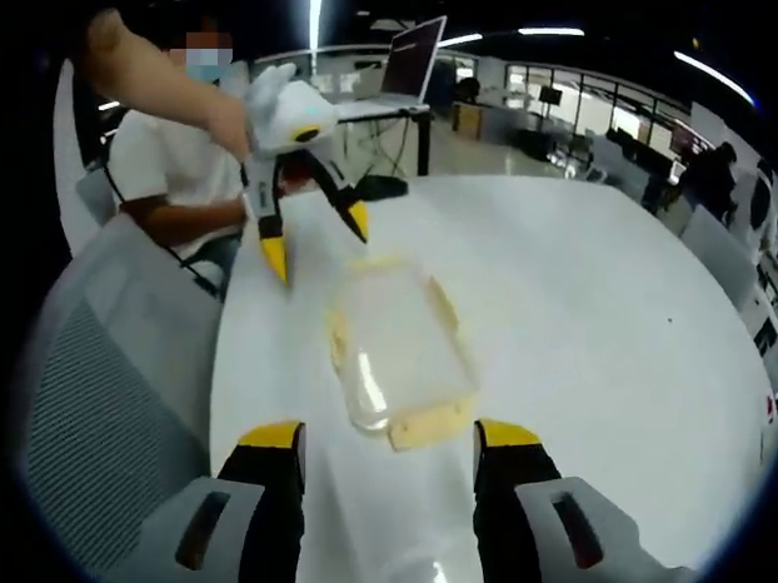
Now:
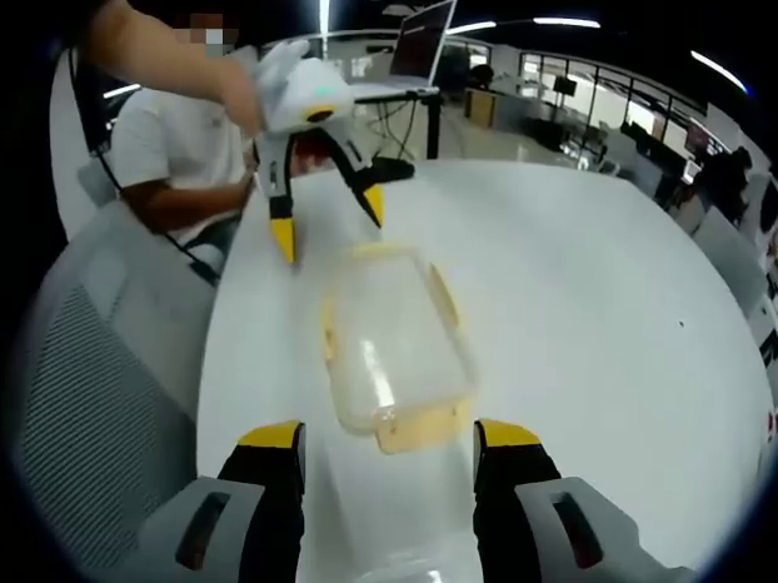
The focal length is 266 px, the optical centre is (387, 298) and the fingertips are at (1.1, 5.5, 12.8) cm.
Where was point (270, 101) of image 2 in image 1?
[261, 122]
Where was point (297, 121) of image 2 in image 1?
[285, 142]
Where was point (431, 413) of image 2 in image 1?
[436, 413]
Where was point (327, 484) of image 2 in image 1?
[328, 484]
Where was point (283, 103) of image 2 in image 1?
[272, 123]
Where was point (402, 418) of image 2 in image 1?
[411, 417]
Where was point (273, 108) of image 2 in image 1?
[263, 128]
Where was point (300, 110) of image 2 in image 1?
[289, 131]
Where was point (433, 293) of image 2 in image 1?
[433, 302]
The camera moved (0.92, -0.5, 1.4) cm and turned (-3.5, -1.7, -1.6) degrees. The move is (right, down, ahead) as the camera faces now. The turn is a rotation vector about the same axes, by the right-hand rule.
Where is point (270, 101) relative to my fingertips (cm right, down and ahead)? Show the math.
Same point in image 1: (261, 122)
Lens distortion: too large to triangulate
Depth by eye: about 15.3 cm
Right of the camera: about -9.3 cm
Down from the camera: about -15.7 cm
From the fingertips = (right, down, depth) - fingertips = (-9.3, -15.7, 15.3) - (1.1, 5.5, 12.8) = (-10.4, -21.2, 2.5) cm
Between the fingers? no
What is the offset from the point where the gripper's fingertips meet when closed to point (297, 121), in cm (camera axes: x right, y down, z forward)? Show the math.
Same point in image 1: (285, 142)
Lens distortion: too large to triangulate
Depth by eye: about 16.8 cm
Right of the camera: about -7.2 cm
Down from the camera: about -14.1 cm
From the fingertips = (right, down, depth) - fingertips = (-7.2, -14.1, 16.8) - (1.1, 5.5, 12.8) = (-8.3, -19.6, 4.0) cm
Between the fingers? no
